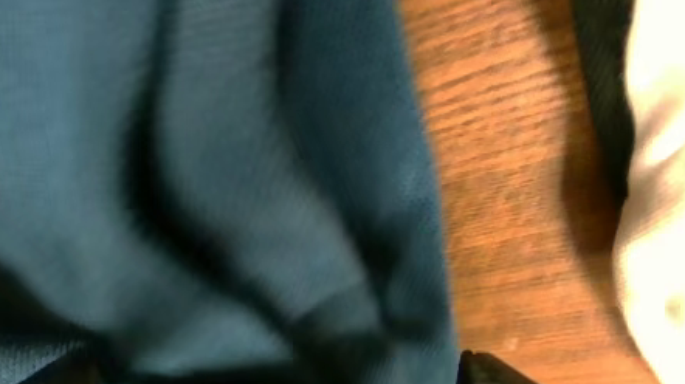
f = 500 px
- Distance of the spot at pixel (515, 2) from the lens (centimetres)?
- I'd say 7.5 centimetres.
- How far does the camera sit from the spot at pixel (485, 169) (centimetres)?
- It's about 9.0 centimetres away.
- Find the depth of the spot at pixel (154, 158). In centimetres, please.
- The spot at pixel (154, 158) sits about 8.0 centimetres away.
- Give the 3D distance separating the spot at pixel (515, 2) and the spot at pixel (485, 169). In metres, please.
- They're about 0.028 metres apart.
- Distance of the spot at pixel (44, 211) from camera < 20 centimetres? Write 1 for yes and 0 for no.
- 1
